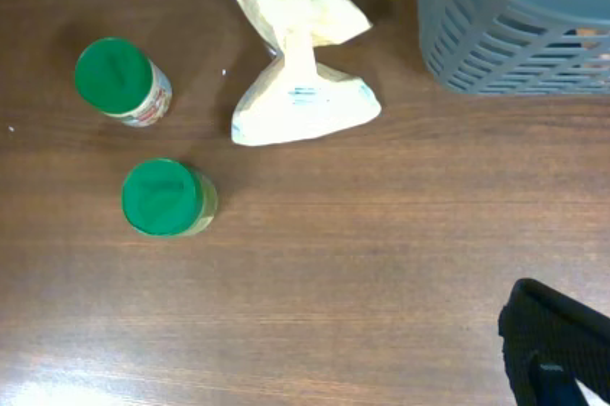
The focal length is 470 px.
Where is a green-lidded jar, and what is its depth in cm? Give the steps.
Pixel: (168, 191)
Edges: (169, 159), (169, 236)
Size in pixels = 236 - 159 = 77 px
Actual size ≈ 6.3 cm
Distance from the camera = focal length × actual size / size in pixels = 470 × 6.3 / 77 = 38.5 cm
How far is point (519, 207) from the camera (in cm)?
42.8
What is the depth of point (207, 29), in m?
0.501
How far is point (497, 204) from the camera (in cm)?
43.1
